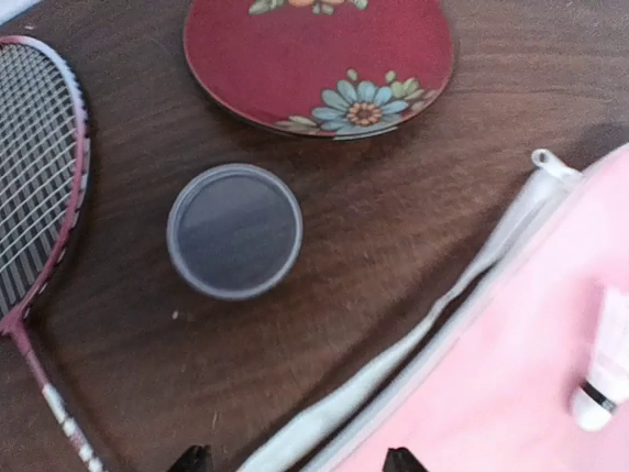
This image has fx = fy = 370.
Operator: Would the pink-handled racket mostly fit inside a crop of the image's right half?
[A] no
[B] yes
Robot: [A] no
Operator: To drag the pink-handled racket toward the middle of the image, which side of it do you hold, right or left?
[A] right
[B] left
Robot: [A] right
